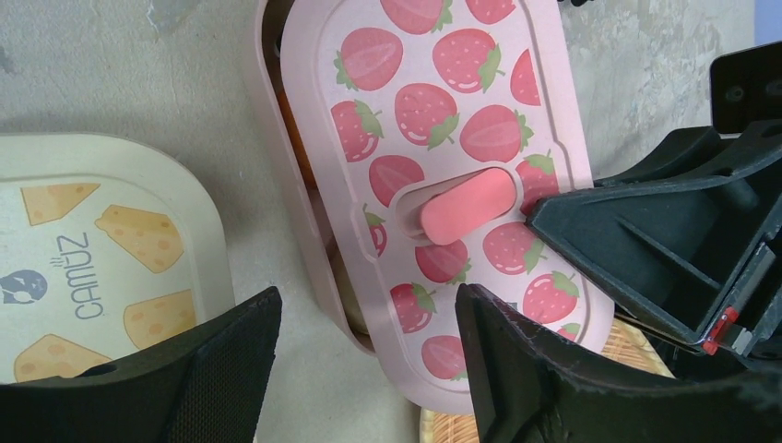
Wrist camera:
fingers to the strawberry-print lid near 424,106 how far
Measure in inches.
2.7 inches
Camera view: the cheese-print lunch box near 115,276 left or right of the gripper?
Left
